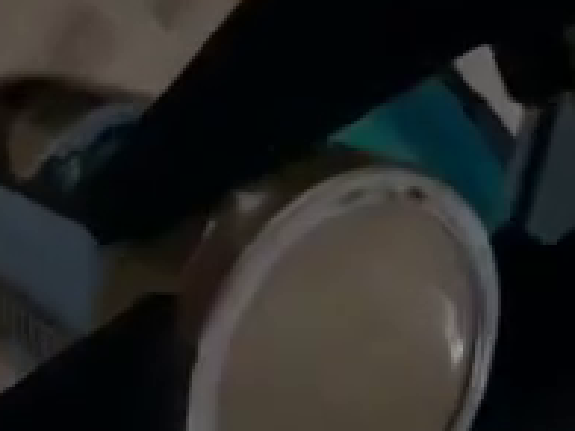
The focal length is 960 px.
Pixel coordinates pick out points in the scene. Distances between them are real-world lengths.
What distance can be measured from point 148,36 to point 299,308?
46.1 cm

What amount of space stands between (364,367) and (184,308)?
30 millimetres

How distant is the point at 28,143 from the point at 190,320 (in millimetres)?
56

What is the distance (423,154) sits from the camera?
69.2 centimetres

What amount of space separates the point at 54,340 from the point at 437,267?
56mm

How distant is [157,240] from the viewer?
0.129 m

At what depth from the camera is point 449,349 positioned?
0.146 metres

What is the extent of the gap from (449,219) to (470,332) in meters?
0.020

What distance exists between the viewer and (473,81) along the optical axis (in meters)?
0.740

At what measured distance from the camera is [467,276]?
0.146 meters

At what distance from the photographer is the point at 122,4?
0.553m

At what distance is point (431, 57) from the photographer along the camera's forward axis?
12.6 centimetres

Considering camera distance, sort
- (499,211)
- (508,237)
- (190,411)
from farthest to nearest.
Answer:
1. (499,211)
2. (508,237)
3. (190,411)

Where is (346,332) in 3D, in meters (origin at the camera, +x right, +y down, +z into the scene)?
(0.008, 0.016, 0.131)

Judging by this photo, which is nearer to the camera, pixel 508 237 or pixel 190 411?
pixel 190 411

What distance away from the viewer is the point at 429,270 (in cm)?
14.0

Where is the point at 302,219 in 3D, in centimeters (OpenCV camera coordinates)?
(0.2, 0.0, 12.2)

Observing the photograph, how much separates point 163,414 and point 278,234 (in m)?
0.032

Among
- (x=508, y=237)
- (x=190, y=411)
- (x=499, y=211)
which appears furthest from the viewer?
(x=499, y=211)

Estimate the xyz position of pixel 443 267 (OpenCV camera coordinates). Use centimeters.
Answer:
(2.3, 0.8, 14.2)

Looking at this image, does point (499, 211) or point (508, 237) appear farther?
point (499, 211)

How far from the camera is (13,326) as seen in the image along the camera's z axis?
0.147m
